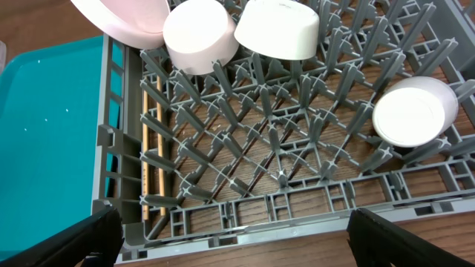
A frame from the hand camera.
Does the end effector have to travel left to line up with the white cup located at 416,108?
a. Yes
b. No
b
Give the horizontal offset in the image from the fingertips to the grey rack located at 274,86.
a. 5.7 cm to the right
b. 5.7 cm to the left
a
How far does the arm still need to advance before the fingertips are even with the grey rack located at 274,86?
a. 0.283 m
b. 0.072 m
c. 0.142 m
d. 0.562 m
a
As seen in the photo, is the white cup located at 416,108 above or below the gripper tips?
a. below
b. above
b
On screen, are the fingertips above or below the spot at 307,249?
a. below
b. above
b
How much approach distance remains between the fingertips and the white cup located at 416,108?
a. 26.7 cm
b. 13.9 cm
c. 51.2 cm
b
